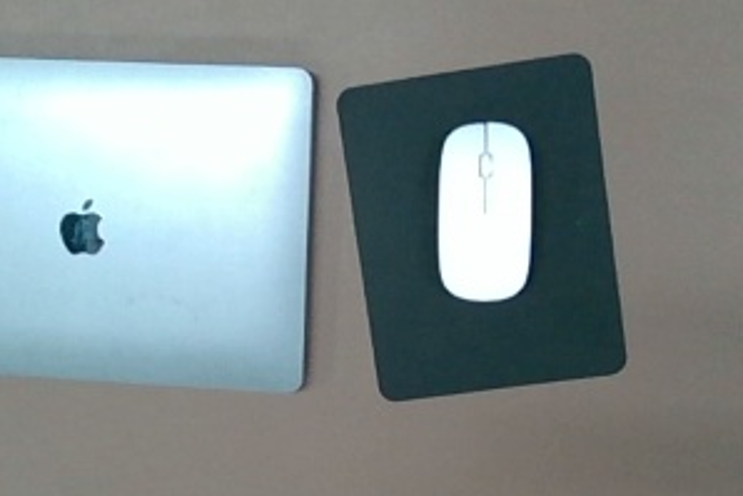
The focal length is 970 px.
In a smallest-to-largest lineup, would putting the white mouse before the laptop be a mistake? No.
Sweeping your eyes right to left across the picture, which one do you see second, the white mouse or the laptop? The laptop.
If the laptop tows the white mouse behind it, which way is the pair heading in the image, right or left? Left.
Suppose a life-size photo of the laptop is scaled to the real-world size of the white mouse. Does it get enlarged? No.
